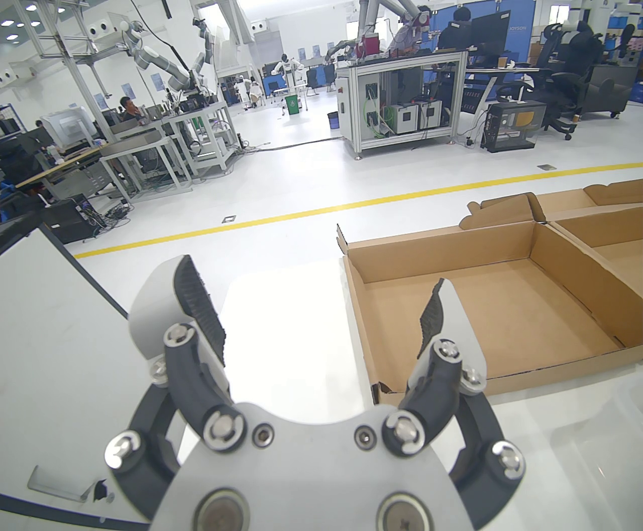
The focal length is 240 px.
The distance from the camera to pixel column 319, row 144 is 362 centimeters.
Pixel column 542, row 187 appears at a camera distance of 181 centimeters.
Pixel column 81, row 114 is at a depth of 290 centimeters.
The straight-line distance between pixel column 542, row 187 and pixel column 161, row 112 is 475 centimeters.
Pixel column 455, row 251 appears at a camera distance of 39 centimeters.
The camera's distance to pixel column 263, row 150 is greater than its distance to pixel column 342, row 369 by 359 centimeters.
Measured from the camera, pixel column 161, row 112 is 347 centimeters away.
